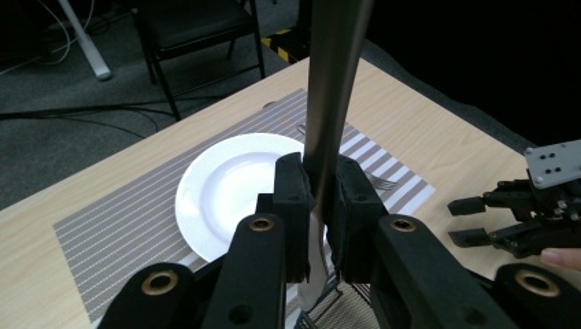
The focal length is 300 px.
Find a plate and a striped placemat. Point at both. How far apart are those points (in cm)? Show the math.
Plate: at (229, 174), depth ≈ 43.3 cm
Striped placemat: at (119, 236), depth ≈ 38.5 cm
Difference across the image ≈ 15.5 cm
Depth difference = 43.3 − 38.5 = 4.8 cm
Straight-line distance = √(difference across the image² + depth difference²) = √(15.5² + 4.8²) = 16.2 cm
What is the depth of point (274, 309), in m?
0.05
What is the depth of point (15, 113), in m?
1.35
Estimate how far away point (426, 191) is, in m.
0.45
